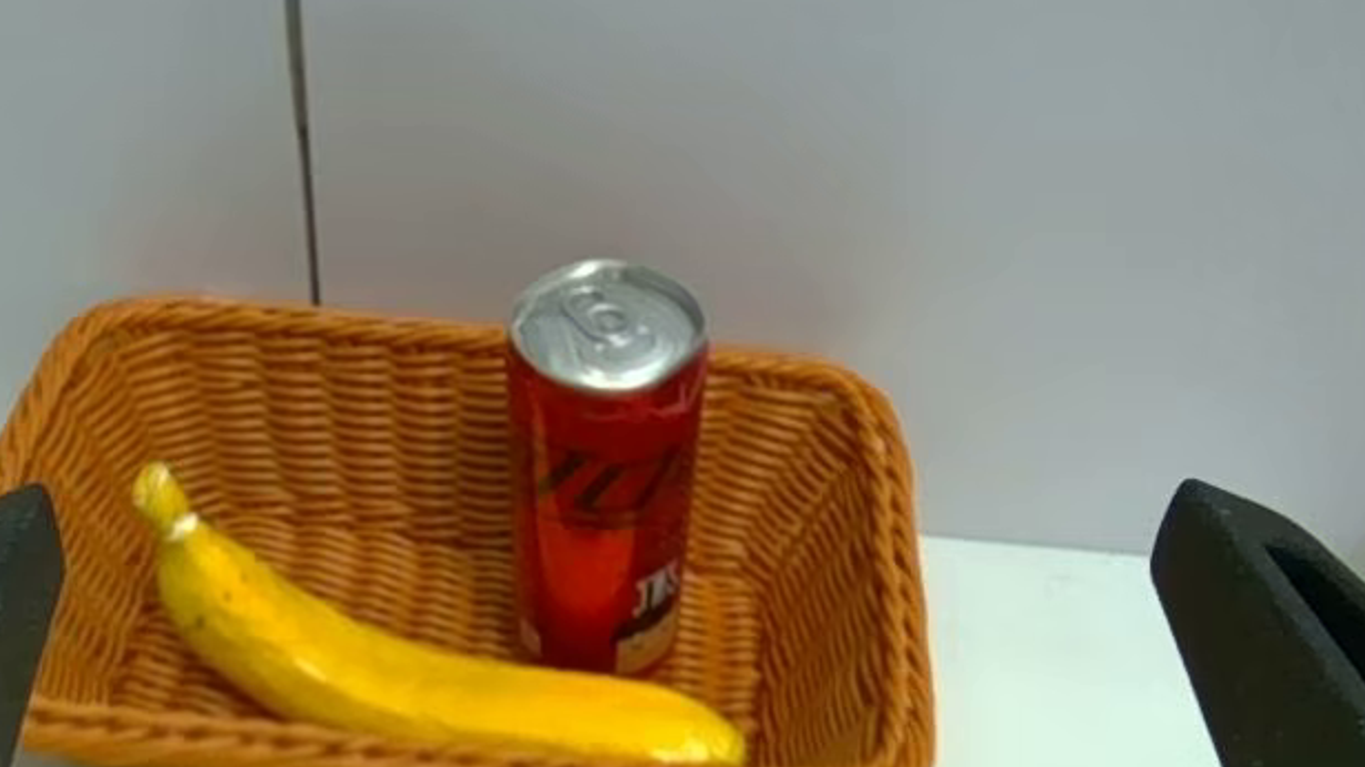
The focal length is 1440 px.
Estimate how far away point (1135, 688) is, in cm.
52.9
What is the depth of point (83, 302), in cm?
53.8
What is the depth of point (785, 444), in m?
0.52
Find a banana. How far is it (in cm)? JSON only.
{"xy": [402, 672], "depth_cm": 45.9}
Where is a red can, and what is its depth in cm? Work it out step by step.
Position in the image: (608, 471)
Edges: (518, 457), (692, 477)
Size in pixels = √((692 − 518)² + (477 − 457)²) = 175 px
Physical size ≈ 5.2 cm
Distance from the camera = focal length × physical size ÷ size in pixels = 1440 × 5.2 ÷ 175 = 42.8 cm
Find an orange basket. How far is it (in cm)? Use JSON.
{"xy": [380, 428], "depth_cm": 53.5}
